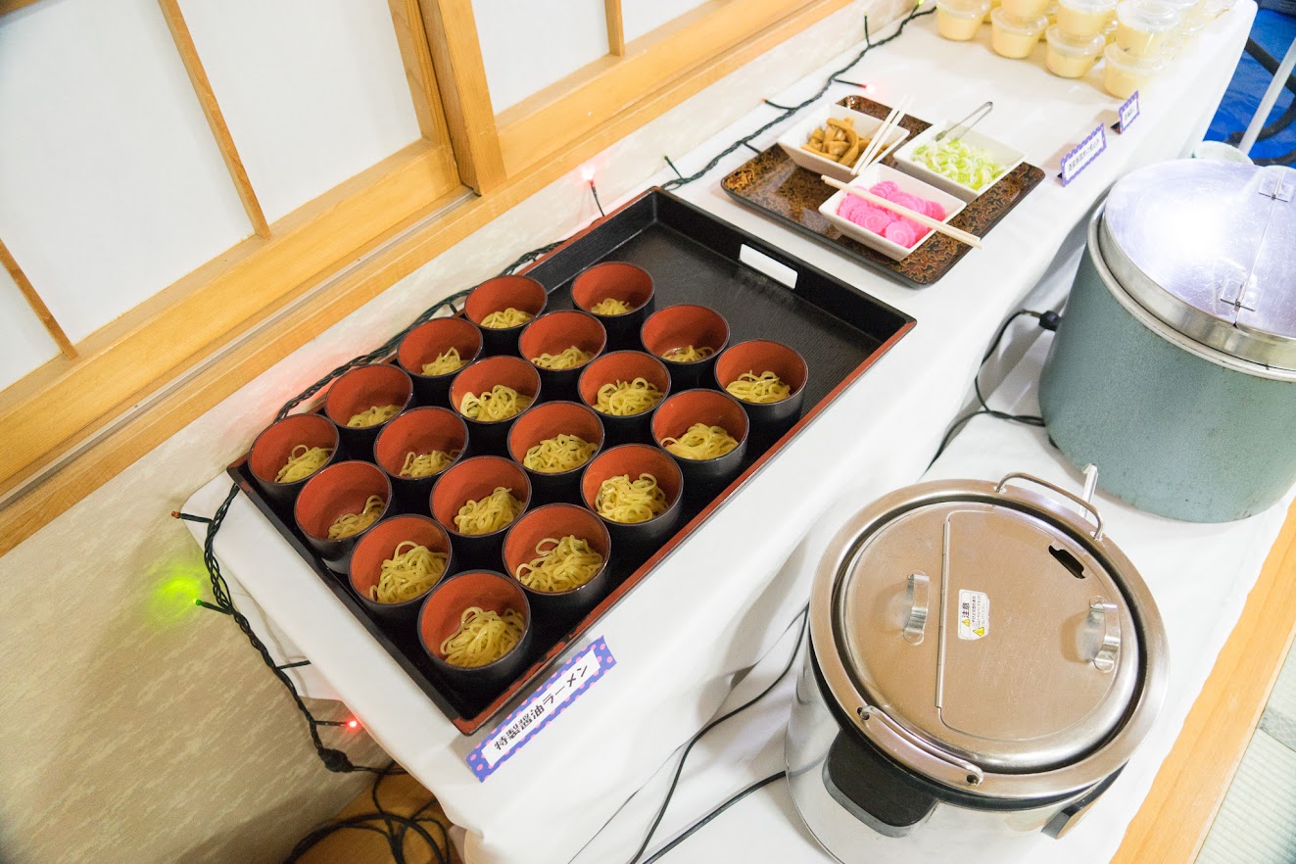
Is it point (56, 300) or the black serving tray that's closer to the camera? point (56, 300)
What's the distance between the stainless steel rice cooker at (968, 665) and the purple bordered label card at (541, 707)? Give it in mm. 361 millimetres
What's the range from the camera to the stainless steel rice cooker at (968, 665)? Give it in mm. 846 millimetres
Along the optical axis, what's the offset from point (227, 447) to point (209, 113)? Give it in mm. -145 millimetres
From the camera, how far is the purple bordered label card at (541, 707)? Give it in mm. 833 millimetres
